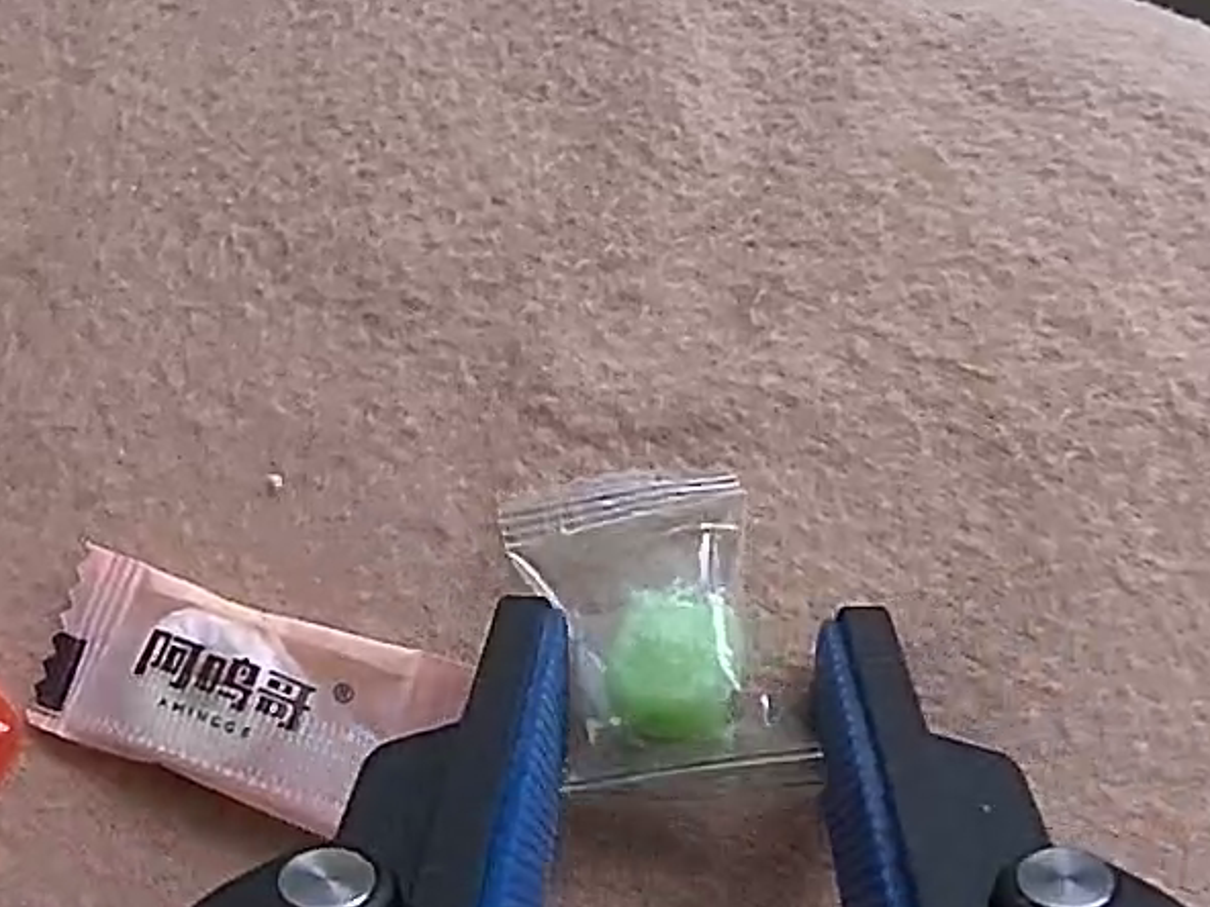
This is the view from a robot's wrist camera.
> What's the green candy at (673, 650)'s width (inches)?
approximately 0.5 inches
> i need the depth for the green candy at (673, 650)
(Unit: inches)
approximately 4.7 inches
